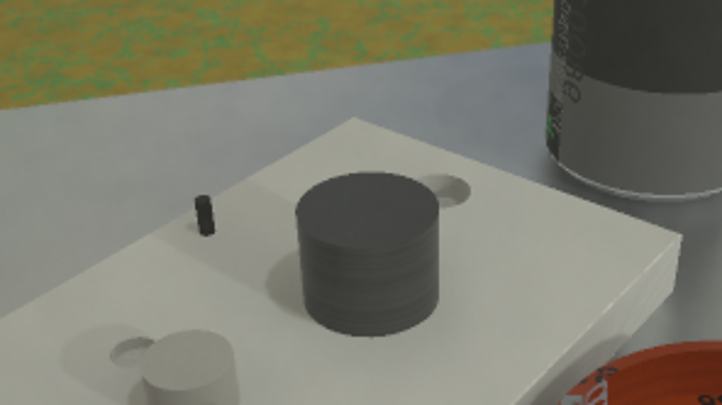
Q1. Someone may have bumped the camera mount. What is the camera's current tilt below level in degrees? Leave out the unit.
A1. 32

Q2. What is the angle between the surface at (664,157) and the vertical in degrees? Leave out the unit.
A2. 0

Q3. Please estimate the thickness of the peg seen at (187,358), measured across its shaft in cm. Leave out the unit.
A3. 2

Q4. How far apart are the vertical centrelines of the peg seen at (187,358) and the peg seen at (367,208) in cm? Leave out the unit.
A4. 6

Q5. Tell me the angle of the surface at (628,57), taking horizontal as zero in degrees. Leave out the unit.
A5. 90

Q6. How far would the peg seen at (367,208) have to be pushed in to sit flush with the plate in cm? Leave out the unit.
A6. 3

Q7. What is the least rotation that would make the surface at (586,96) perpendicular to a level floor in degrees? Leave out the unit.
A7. 0

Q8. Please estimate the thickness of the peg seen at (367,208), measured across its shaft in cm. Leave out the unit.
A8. 4

